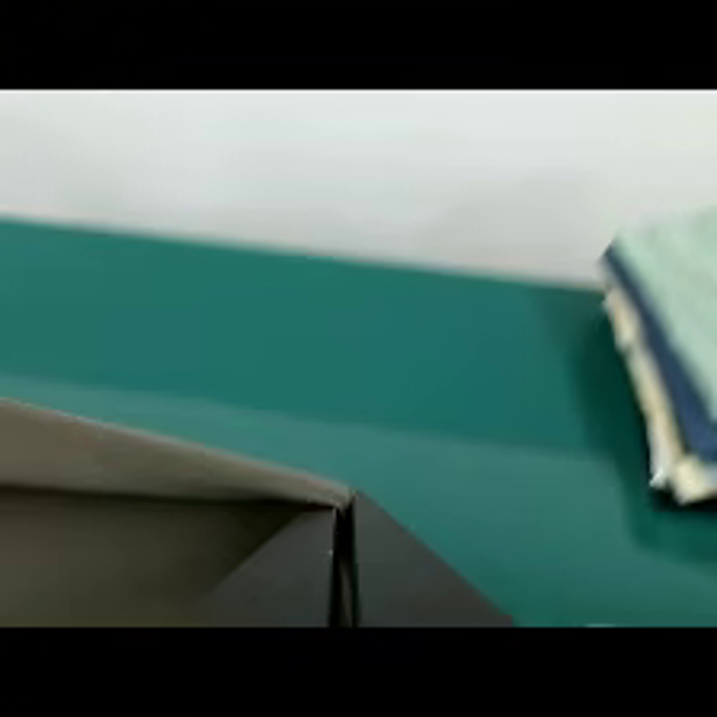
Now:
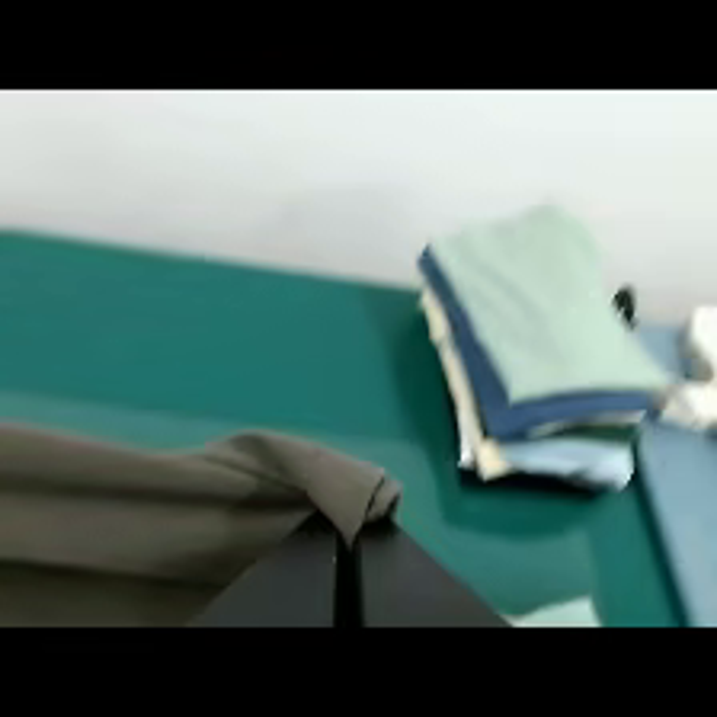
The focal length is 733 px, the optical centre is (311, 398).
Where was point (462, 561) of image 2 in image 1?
[648, 607]
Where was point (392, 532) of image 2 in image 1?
on the gripper
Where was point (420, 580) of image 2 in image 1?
on the gripper
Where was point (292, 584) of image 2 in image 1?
on the gripper
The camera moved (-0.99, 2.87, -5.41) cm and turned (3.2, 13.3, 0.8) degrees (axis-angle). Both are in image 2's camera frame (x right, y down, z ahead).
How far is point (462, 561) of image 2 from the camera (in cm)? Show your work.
Match in image 1: (648, 607)
Lens distortion: small
With the camera's turn undone = (648, 607) rotated by (-3.2, -13.3, -0.8) degrees = (465, 631)
Shift in y = 631 - 561 = 70 px
Pixels from centre = 631 - 398 = 233 px
Depth = (focal length × move down - pixels from centre × move ahead) / shift = (733 × 2.87 - 233 × (-5.41)) / 70 = (2103.71 - (-1260.53)) / 70 = 3364.24 / 70 = 48.1 cm
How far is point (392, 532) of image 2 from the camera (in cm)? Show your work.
Match in image 1: it moves with the camera, so can't triangulate
Depth by eye ≈ 14.3 cm
